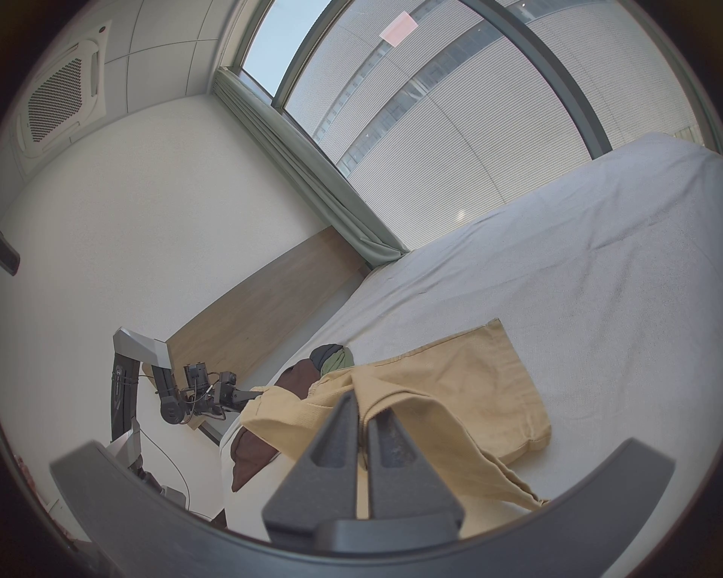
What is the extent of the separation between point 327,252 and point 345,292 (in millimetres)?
308

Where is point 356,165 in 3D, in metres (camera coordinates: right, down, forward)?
(-0.019, -0.829, 1.162)

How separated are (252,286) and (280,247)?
0.329m

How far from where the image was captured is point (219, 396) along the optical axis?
13.48 inches

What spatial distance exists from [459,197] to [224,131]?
1.831 m

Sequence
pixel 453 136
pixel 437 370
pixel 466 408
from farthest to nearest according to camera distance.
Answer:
pixel 453 136 > pixel 437 370 > pixel 466 408

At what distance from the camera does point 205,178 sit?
97.1 cm

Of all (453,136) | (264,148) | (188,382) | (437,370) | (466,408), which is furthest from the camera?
(264,148)

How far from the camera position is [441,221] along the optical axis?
109.0 cm

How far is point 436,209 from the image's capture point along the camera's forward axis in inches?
41.86

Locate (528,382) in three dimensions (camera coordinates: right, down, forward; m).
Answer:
(0.205, 0.111, 0.175)

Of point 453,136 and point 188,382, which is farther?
point 453,136

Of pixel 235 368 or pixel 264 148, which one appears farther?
pixel 264 148

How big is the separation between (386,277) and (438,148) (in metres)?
0.772

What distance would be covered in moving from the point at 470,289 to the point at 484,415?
32.9 centimetres

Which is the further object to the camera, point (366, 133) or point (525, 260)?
point (366, 133)

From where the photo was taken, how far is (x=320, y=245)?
131.6 centimetres

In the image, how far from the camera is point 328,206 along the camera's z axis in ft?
4.118

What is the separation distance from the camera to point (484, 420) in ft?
0.566

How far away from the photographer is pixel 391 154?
1011 mm

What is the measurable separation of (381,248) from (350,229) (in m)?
0.248

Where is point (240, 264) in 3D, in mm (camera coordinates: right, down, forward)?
(-688, -149, 1011)

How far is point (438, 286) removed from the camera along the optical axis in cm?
58.4
